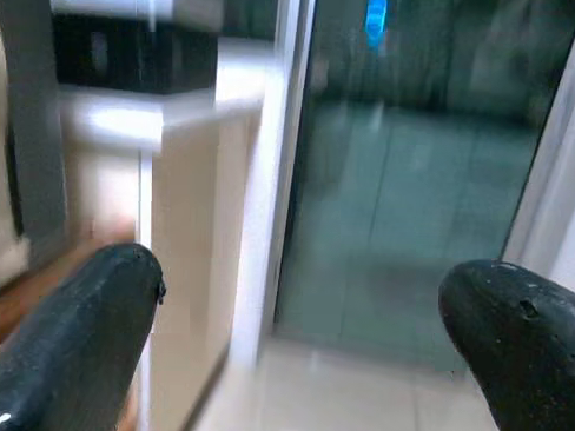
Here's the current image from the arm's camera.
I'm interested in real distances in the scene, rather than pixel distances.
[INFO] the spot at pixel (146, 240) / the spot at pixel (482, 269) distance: 64.9 cm
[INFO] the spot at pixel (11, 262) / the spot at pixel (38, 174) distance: 9.4 cm
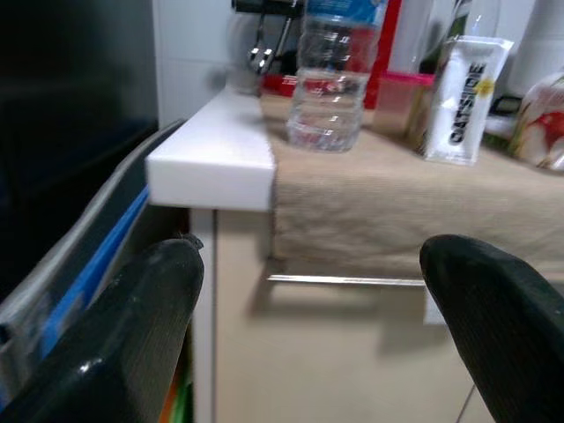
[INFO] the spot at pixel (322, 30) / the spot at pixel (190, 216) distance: 17.2 cm
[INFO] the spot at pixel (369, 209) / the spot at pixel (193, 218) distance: 13.6 cm
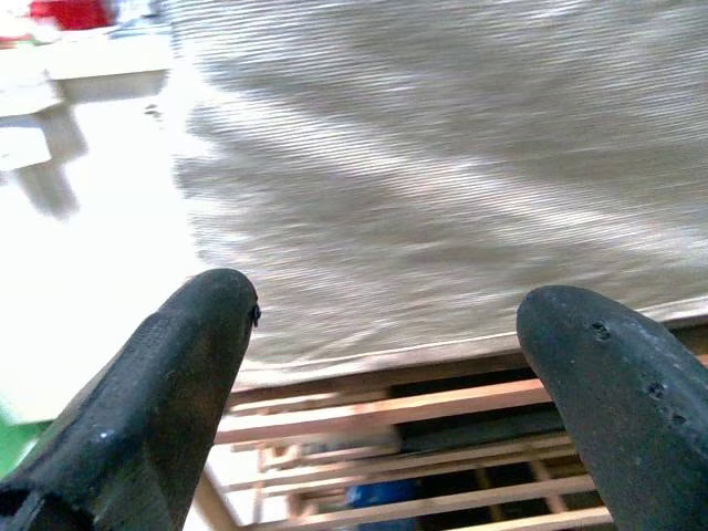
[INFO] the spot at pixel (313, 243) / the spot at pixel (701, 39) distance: 17.1 cm
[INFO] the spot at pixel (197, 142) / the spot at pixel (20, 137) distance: 61.0 cm
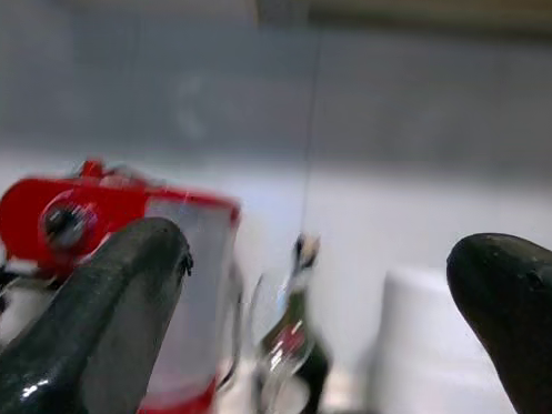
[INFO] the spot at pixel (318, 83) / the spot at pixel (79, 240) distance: 43.2 cm
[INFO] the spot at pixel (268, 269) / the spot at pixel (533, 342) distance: 59.6 cm
